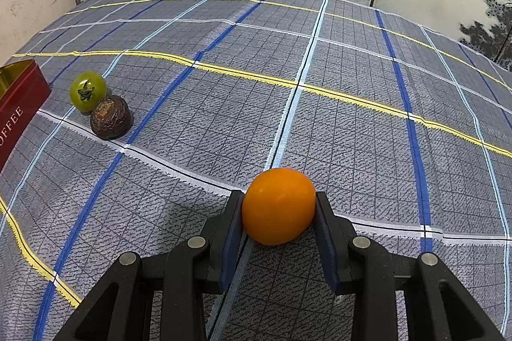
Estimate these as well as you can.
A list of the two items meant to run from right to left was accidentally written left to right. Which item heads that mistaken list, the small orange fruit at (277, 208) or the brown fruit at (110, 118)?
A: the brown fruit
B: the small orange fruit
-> A: the brown fruit
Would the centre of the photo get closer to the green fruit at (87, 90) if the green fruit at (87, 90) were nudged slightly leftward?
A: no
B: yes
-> A: no
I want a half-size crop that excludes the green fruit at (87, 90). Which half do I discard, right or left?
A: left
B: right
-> A: left
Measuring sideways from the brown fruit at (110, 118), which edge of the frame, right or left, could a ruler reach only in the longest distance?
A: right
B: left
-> A: right
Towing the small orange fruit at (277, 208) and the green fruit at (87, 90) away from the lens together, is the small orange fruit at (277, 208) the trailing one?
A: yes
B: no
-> A: yes
